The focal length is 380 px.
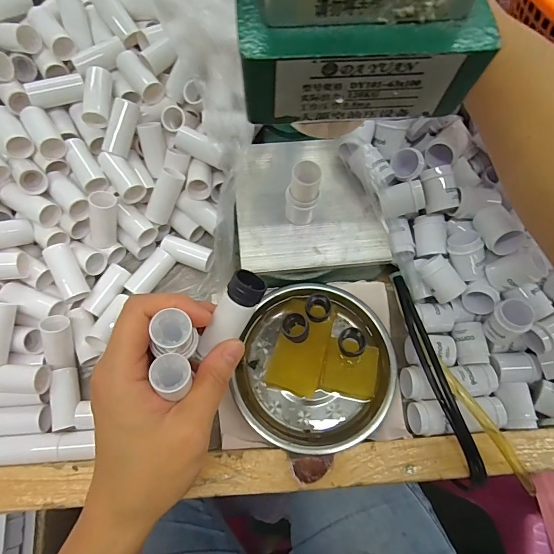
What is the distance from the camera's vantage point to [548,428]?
0.293m

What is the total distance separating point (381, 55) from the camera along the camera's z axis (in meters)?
0.134

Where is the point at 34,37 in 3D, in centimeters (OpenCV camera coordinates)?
(-20.3, -20.0, 31.9)

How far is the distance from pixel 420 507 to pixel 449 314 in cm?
22.3

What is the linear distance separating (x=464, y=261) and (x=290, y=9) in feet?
0.806

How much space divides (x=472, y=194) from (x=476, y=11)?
0.607ft

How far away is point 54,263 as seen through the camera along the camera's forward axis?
0.306m

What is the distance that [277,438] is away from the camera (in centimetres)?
28.7

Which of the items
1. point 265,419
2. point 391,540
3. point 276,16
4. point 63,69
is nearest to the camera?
point 276,16

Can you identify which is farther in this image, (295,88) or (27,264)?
(27,264)

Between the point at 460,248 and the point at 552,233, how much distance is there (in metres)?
0.085

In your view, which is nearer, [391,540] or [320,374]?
[320,374]

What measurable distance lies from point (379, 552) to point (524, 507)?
271 millimetres

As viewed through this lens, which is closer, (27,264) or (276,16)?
(276,16)

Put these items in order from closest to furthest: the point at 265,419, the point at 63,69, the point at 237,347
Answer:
the point at 237,347 < the point at 265,419 < the point at 63,69

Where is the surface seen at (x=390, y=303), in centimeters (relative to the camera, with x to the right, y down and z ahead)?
(10.2, 2.3, 34.2)

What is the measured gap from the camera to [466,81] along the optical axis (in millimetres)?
149

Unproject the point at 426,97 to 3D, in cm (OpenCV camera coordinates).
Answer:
(6.1, -7.3, 15.6)

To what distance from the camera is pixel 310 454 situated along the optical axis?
0.283 m

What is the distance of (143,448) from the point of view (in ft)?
0.619

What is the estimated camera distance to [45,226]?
313 mm

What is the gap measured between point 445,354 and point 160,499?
0.231 m

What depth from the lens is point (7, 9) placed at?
12.70 inches
